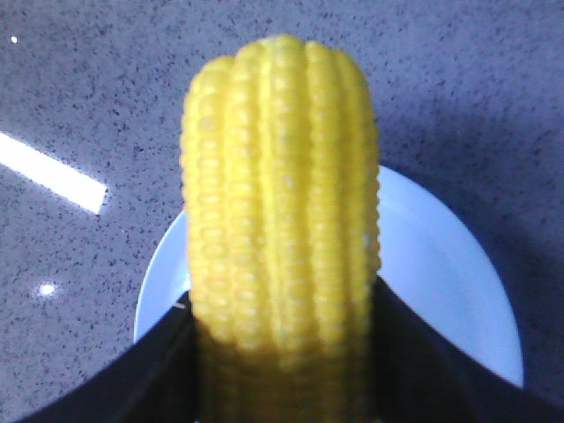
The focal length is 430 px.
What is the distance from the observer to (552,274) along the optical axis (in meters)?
0.193

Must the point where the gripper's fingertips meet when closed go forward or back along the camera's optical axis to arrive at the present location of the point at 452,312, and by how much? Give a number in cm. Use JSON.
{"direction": "forward", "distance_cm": 8.2}

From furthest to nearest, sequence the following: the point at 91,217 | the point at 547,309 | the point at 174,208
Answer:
1. the point at 91,217
2. the point at 174,208
3. the point at 547,309

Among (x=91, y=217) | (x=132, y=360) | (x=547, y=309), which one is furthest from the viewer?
(x=91, y=217)

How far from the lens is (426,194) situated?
198 millimetres

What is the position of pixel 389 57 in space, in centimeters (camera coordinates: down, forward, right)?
(-7.6, 23.1, 5.9)

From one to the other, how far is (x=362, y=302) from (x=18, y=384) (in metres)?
0.281

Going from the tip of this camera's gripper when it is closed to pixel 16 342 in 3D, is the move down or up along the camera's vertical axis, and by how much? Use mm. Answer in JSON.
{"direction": "down", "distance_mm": 61}

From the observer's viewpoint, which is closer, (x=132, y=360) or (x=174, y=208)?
(x=132, y=360)

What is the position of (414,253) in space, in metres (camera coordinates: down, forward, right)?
(0.025, 0.209, 0.065)

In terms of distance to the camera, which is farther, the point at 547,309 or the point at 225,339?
the point at 547,309

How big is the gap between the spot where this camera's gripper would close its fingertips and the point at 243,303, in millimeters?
28

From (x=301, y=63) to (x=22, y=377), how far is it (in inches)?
11.43

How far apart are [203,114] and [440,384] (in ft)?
0.237

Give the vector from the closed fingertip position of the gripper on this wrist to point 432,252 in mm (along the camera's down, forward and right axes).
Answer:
(-8, 88, 69)

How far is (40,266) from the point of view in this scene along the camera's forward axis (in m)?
0.292

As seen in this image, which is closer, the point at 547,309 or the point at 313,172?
the point at 313,172

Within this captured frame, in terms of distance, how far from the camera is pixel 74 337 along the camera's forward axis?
0.274 metres

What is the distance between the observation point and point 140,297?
0.783 ft

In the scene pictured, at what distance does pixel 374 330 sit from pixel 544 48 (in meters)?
0.181

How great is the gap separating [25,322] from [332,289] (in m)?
0.272

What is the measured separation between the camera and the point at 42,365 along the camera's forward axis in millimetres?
279

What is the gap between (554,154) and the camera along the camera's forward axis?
199mm

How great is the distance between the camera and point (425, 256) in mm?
206

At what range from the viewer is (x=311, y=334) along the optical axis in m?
0.094

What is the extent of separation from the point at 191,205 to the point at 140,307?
15.7 centimetres

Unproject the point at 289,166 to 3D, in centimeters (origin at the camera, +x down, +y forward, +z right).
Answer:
(-0.7, 9.3, 0.2)
